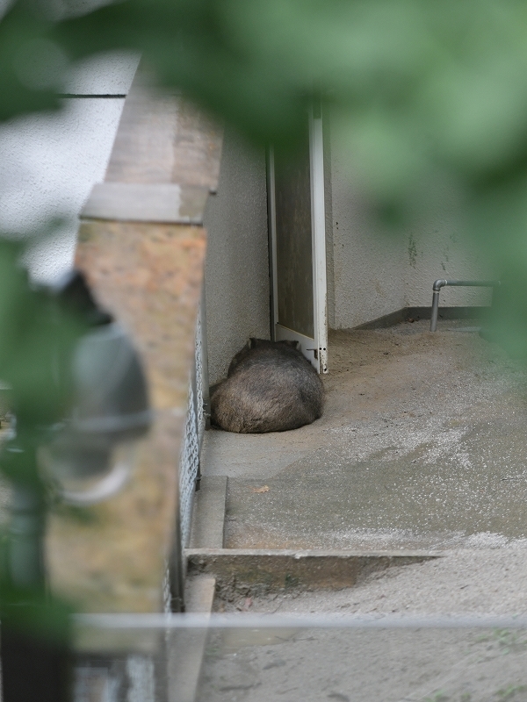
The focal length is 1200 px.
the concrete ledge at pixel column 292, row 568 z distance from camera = 3.44 m
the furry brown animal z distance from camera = 4.84 m
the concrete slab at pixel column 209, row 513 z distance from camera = 3.91 m
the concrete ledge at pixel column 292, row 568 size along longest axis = 0.73 m
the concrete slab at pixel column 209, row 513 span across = 0.10 m
